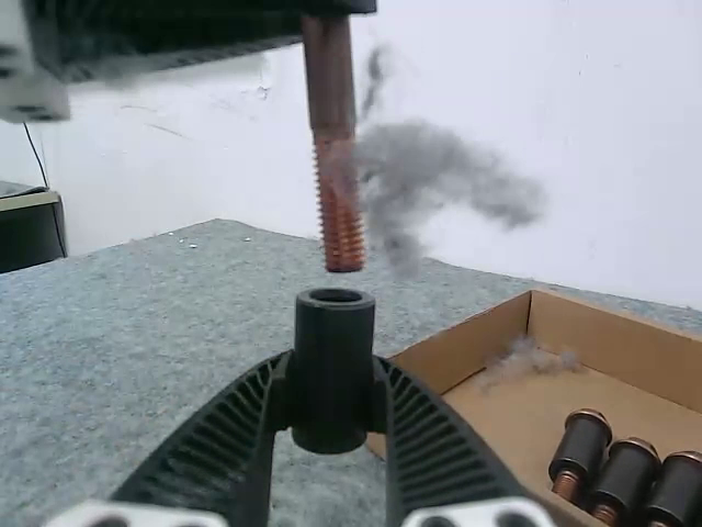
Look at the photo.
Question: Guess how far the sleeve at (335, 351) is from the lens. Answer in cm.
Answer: 11.2 cm

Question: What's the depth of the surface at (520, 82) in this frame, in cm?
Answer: 45.3 cm

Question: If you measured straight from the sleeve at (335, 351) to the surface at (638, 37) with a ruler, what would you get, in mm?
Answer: 406 mm

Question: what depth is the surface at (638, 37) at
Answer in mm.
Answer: 388 mm

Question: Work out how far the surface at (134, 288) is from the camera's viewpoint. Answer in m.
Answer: 0.485 m

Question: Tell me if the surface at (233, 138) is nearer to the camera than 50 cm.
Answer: No

